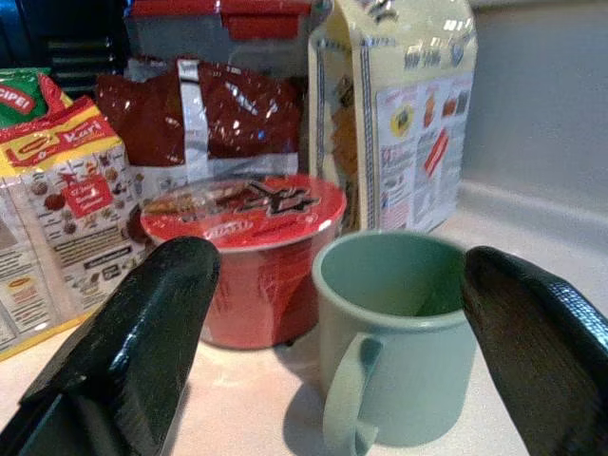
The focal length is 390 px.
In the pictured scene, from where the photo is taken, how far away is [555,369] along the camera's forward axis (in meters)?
0.065

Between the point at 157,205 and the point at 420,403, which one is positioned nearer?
the point at 420,403

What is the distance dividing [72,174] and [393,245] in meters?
0.205

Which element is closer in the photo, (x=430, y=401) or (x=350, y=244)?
(x=430, y=401)

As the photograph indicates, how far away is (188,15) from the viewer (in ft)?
1.081

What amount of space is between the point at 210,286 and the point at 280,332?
161 millimetres

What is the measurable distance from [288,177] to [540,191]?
247mm

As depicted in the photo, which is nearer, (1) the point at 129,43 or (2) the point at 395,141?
(2) the point at 395,141

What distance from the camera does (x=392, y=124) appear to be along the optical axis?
0.284 metres

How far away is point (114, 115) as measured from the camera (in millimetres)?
292

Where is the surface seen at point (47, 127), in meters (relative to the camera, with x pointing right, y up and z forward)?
(-0.175, 0.066, 0.255)

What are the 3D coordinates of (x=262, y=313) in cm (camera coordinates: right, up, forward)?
(-2.8, -5.2, 23.2)

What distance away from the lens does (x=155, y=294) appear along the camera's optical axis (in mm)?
69

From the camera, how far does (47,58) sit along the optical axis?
0.324 meters

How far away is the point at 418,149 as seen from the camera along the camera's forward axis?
31.8 cm

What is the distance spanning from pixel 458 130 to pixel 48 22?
0.367m

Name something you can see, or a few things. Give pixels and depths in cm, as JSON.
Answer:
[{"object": "red-lidded noodle cup", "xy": [249, 251], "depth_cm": 20.7}, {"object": "white counter", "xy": [247, 417], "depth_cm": 20.4}, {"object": "pale green mug", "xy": [393, 332], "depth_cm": 14.9}]

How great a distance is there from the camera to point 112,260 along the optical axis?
277mm
